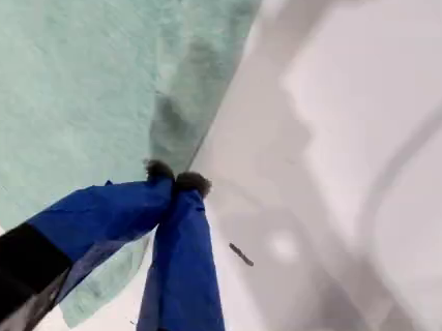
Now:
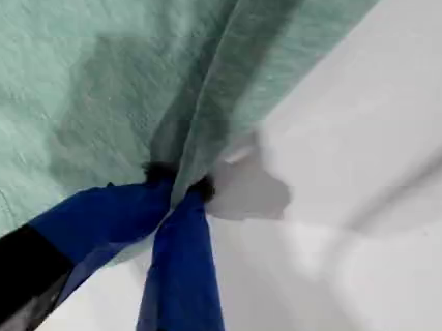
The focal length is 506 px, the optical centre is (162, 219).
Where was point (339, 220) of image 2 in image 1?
[246, 70]
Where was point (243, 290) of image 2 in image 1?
[215, 148]
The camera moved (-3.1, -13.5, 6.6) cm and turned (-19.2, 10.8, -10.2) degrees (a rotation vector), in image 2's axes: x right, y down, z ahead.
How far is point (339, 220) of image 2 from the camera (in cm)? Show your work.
In image 1: (246, 70)
Lens distortion: small
Without the rotation = (246, 70) rotated by (19.2, -10.8, 10.2) degrees = (201, -125)
Parallax in y = -125 − 220 = -345 px
Pixels from centre = -125 − 219 = -344 px
Depth = (focal length × move down − pixels from centre × move ahead) ÷ parallax = (506 × (-13.5) − (-344) × 6.6) ÷ (-345) = (-6831 − (-2270.4)) ÷ (-345) = -4560.6 ÷ (-345) = 13.2 cm
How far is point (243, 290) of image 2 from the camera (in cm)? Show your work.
In image 1: (215, 148)
Lens distortion: small
Without the rotation = (215, 148) rotated by (19.2, -10.8, 10.2) degrees = (149, -36)
Parallax in y = -36 − 290 = -326 px
Pixels from centre = -36 − 219 = -255 px
Depth = (focal length × move down − pixels from centre × move ahead) ÷ parallax = (506 × (-13.5) − (-255) × 6.6) ÷ (-326) = (-6831 − (-1683)) ÷ (-326) = -5148 ÷ (-326) = 15.8 cm
